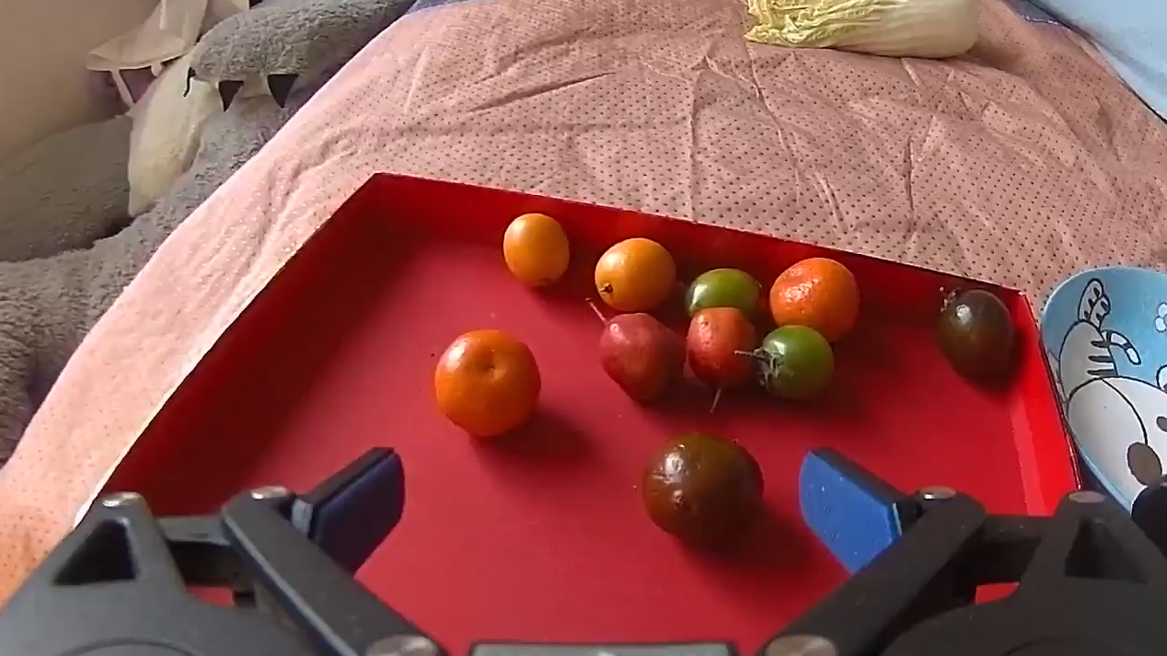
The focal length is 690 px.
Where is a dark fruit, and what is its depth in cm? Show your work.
Position in the image: (702, 486)
Edges: (686, 540), (720, 438)
Apparent span = √((720 − 686)² + (540 − 438)²) = 108 px
True span ≈ 3.5 cm
Distance = focal length × true span / apparent span = 690 × 3.5 / 108 = 22.4 cm
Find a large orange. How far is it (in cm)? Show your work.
Position in the image: (488, 382)
Edges: (440, 359), (534, 406)
Apparent span = √((534 − 440)² + (406 − 359)²) = 105 px
True span ≈ 3.8 cm
Distance = focal length × true span / apparent span = 690 × 3.8 / 105 = 25.0 cm
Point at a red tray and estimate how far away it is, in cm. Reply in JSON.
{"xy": [524, 535], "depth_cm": 22.6}
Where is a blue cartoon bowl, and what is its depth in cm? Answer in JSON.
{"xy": [1162, 385], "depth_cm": 27.4}
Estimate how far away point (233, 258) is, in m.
0.351
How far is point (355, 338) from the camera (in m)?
0.291
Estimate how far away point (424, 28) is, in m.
0.582
